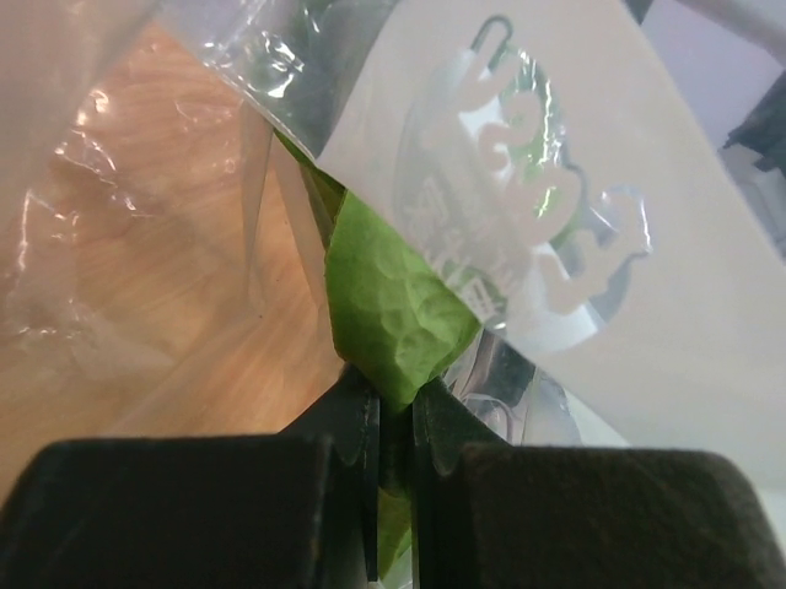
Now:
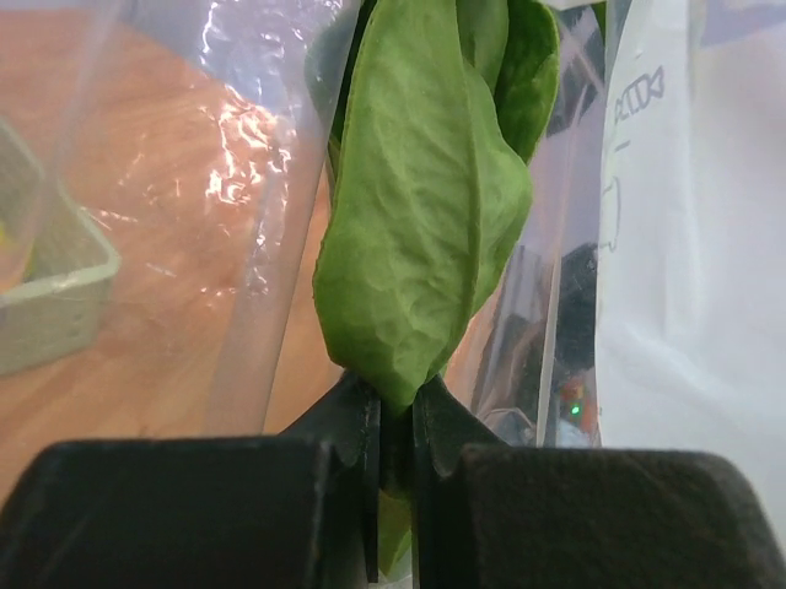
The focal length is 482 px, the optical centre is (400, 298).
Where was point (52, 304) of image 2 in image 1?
out of view
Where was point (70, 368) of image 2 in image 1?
out of view
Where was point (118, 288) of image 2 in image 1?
out of view
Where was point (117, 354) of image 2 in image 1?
out of view
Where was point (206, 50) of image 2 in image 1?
out of view
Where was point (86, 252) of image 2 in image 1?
out of view
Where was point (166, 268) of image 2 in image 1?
[40, 196]
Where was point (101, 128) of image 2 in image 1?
out of view
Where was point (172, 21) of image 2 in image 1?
out of view
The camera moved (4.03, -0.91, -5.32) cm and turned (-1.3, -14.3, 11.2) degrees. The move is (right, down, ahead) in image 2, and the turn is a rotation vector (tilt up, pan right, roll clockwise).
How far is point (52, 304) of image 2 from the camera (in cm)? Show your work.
Match in image 1: out of view, so can't triangulate
Depth by eye ≈ 26.0 cm
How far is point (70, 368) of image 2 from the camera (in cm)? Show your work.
Match in image 1: out of view, so can't triangulate
Depth by eye ≈ 31.1 cm
